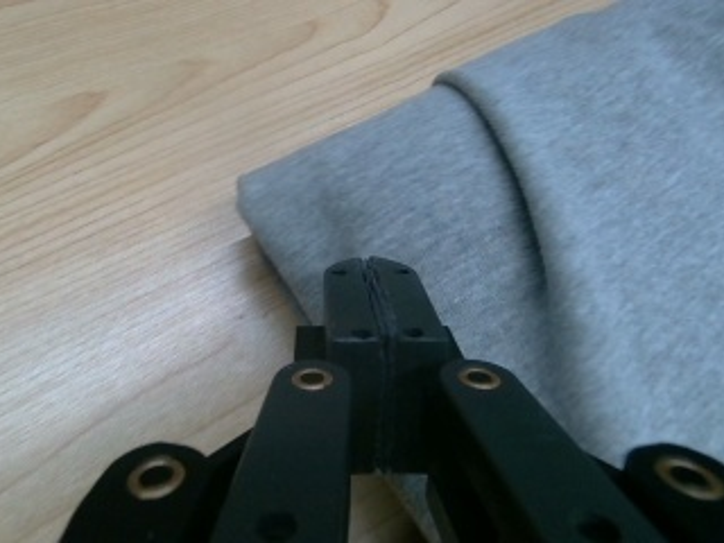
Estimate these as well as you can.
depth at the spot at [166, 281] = 13.1 cm
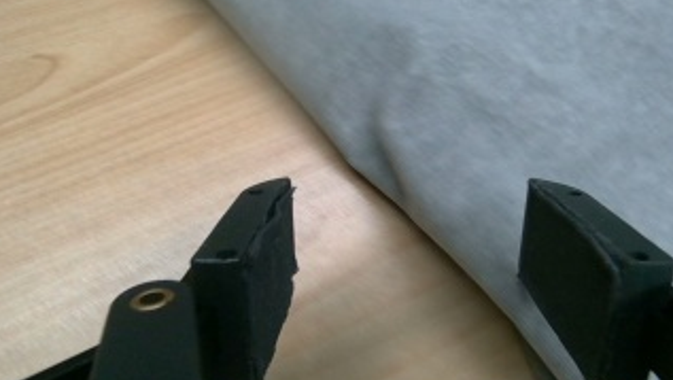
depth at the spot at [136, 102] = 15.2 cm
